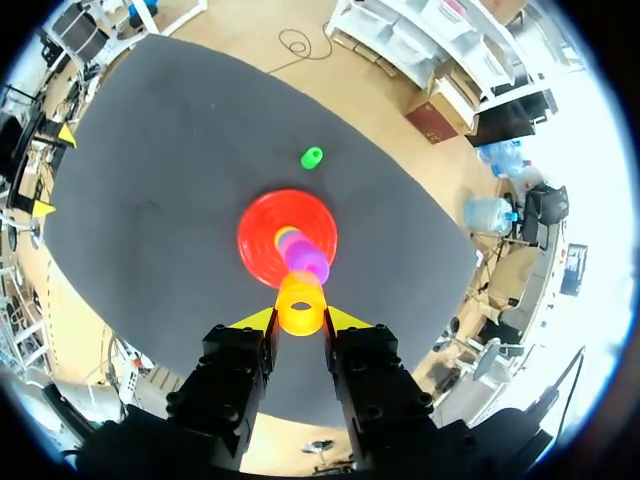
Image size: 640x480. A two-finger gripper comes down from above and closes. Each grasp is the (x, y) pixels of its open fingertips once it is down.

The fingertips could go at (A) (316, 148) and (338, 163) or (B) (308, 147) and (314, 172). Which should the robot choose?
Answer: B

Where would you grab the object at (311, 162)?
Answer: [[299, 151], [321, 168]]

